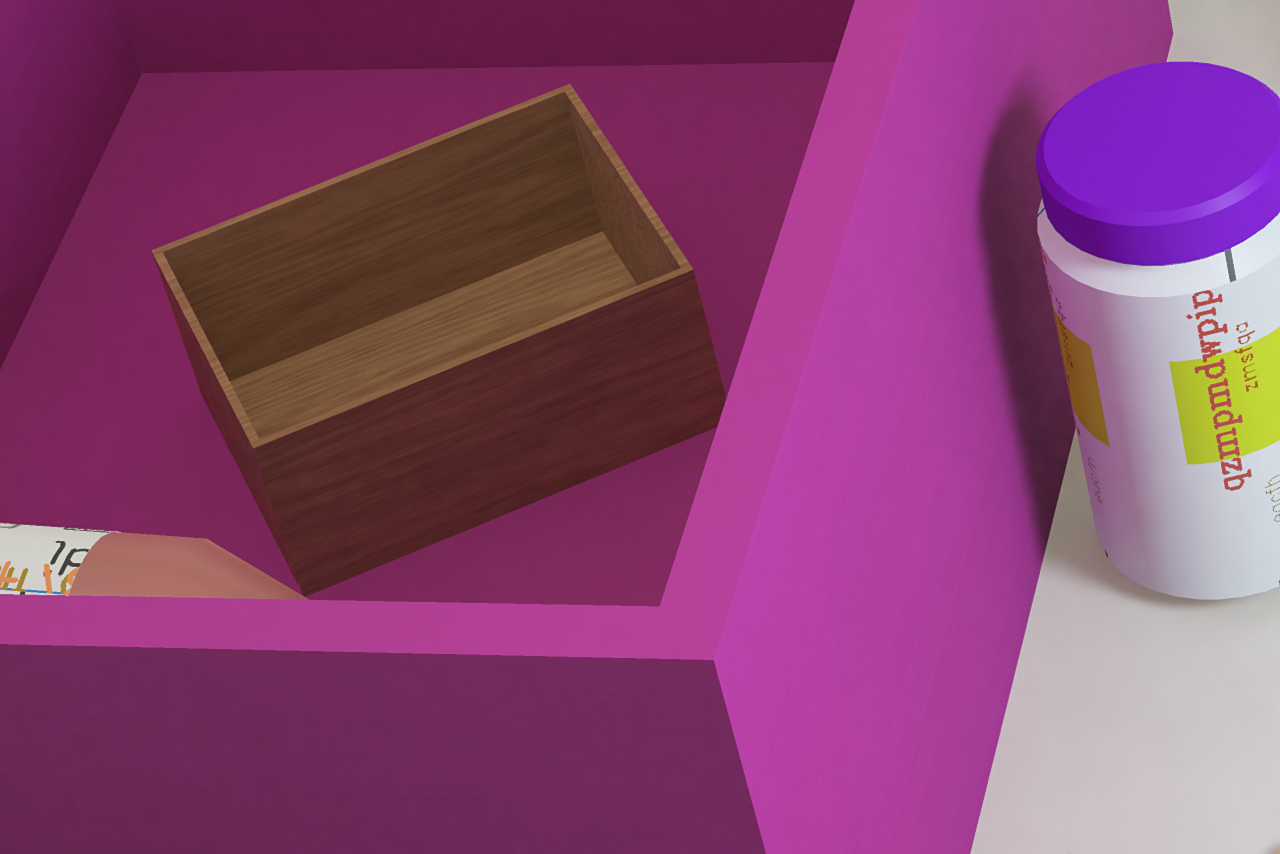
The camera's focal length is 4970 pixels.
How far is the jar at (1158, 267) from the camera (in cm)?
115.8
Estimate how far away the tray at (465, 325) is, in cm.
125.3
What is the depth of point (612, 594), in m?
1.173
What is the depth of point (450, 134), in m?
1.239
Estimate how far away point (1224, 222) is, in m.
1.059
